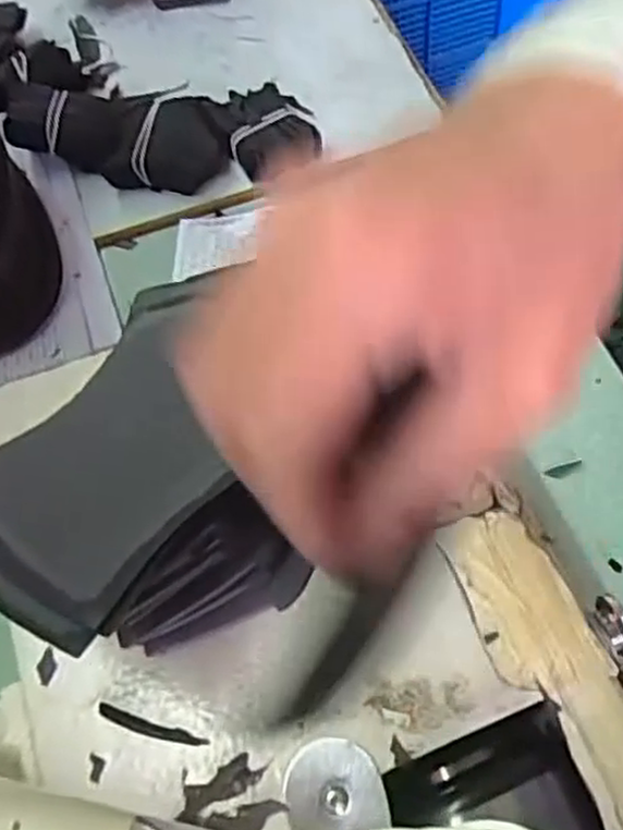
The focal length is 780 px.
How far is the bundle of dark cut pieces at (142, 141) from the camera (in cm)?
59.8
